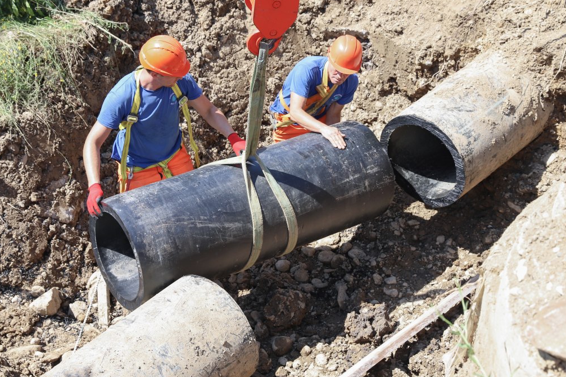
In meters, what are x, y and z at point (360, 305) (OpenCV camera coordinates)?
(0.55, 0.83, 4.27)

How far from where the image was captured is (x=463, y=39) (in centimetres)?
496

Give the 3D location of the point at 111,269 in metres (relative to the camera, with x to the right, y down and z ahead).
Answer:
(-1.12, 0.53, 3.93)

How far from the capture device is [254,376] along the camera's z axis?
153 inches

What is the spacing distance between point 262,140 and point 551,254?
3653 mm

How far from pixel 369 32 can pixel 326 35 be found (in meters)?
0.48

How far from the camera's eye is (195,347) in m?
3.02

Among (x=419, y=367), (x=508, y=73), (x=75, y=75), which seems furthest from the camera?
(x=75, y=75)

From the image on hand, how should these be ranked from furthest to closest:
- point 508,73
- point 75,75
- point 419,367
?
point 75,75 → point 508,73 → point 419,367

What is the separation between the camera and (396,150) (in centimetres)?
466

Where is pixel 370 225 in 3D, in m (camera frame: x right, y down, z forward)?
(0.73, 0.30, 4.99)

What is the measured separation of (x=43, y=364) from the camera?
157 inches

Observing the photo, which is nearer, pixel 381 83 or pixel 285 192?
pixel 285 192

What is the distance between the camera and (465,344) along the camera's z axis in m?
2.87

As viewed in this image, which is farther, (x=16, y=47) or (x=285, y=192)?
(x=16, y=47)

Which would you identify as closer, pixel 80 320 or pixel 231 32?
pixel 80 320

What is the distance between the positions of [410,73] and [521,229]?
261 cm

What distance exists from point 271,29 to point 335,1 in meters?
2.54

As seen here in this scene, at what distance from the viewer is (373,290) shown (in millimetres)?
4474

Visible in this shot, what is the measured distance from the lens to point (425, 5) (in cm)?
528

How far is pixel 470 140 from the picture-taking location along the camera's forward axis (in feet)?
13.3

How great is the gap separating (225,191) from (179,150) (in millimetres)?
939

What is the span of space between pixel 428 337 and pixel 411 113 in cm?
151
